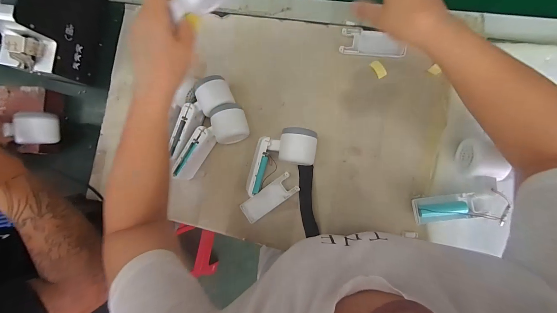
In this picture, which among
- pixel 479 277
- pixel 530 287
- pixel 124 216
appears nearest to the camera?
pixel 530 287

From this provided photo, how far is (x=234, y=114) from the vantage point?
0.42 meters

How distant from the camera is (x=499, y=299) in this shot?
193 mm

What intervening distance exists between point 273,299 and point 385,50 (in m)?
0.40

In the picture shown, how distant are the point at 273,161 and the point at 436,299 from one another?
28.2cm

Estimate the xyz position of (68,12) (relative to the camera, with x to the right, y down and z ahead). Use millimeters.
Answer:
(-372, -254, 433)

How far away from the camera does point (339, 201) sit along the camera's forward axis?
413mm

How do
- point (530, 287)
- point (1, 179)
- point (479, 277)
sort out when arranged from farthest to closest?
point (1, 179), point (479, 277), point (530, 287)

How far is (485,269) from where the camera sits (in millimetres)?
222

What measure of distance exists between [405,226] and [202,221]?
351mm

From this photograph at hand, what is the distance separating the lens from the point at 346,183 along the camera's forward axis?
1.356 ft

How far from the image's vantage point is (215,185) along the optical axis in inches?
17.93

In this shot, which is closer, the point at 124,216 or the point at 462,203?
the point at 124,216

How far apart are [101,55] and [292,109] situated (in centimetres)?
42.3

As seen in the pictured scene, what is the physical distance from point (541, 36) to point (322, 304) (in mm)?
500

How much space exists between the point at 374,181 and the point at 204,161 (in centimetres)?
30.4

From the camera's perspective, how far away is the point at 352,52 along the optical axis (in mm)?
417

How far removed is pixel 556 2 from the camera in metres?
0.39

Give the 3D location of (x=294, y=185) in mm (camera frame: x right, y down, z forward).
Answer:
(28, 50, 424)

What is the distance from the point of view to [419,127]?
0.40 meters

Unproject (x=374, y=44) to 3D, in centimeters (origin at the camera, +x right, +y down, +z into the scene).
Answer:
(16.0, -18.7, 40.8)

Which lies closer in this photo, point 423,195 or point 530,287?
point 530,287
